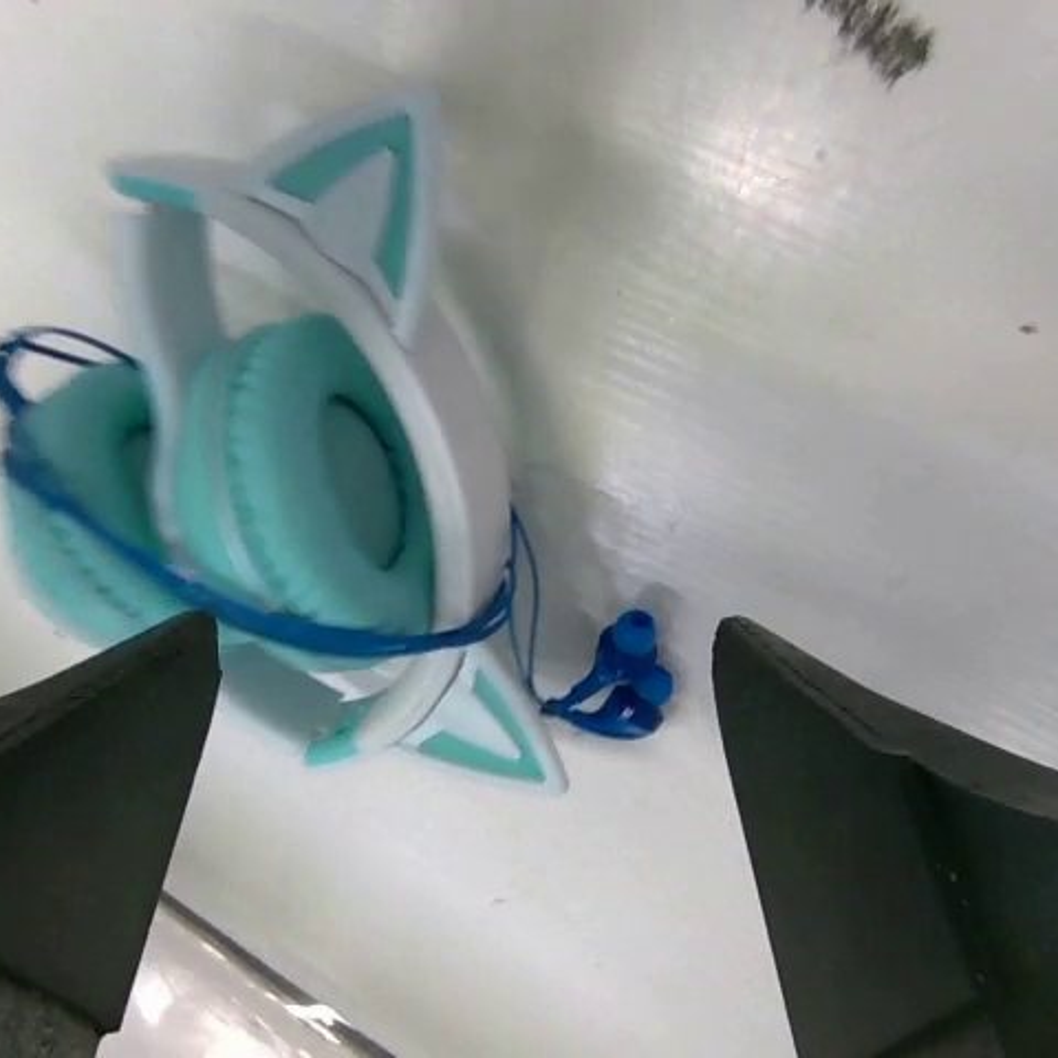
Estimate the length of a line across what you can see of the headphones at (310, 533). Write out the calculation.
Actual size: about 15.7 cm
Opposite edges: (149, 156), (400, 744)
Apparent size = sqrt((400 - 149)^2 + (744 - 156)^2) = 639 px
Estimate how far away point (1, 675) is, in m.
0.382
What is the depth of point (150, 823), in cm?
12.1
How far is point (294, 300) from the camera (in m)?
0.254
